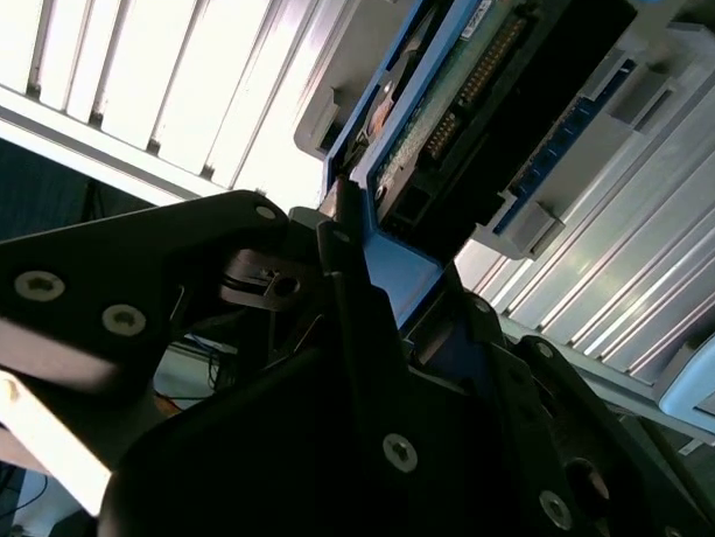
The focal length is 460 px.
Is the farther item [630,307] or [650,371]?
[650,371]

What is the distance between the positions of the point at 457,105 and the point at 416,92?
0.098ft

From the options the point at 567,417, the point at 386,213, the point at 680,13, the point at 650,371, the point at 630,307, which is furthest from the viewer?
the point at 650,371

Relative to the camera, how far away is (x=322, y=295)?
100mm

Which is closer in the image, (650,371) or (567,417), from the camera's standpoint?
(567,417)

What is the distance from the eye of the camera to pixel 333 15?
0.921 feet

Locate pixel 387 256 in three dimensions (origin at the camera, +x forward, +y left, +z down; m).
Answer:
(0.133, -0.009, -0.004)

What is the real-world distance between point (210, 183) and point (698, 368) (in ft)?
1.43

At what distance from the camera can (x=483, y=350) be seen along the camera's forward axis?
0.341ft

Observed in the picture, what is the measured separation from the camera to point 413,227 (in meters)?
0.14

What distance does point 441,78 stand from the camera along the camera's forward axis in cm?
13.6

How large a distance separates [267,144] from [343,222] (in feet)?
0.70

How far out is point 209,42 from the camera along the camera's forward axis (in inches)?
11.25

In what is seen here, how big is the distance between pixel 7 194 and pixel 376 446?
57.15 inches

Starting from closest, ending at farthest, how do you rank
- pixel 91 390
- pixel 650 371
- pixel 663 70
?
pixel 91 390
pixel 663 70
pixel 650 371

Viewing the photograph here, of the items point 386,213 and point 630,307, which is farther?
point 630,307

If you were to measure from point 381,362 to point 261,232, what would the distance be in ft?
0.14

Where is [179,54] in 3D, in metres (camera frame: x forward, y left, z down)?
(0.288, 0.114, -0.136)

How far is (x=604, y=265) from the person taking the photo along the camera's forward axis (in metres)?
0.39

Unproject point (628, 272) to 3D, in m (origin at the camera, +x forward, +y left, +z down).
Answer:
(0.395, -0.231, 0.003)

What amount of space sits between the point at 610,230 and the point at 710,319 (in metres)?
0.16

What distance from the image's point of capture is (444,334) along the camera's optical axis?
0.13 meters

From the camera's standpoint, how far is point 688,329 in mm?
434
